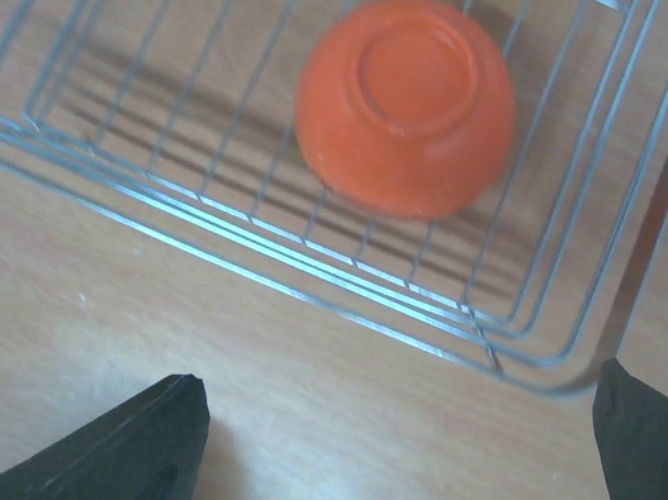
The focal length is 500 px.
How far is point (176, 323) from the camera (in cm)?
27.8
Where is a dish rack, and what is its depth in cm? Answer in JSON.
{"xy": [152, 50], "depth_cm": 29.0}
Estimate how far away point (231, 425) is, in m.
0.275
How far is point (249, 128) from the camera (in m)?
0.290
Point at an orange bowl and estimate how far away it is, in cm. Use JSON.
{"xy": [406, 98], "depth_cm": 21.4}
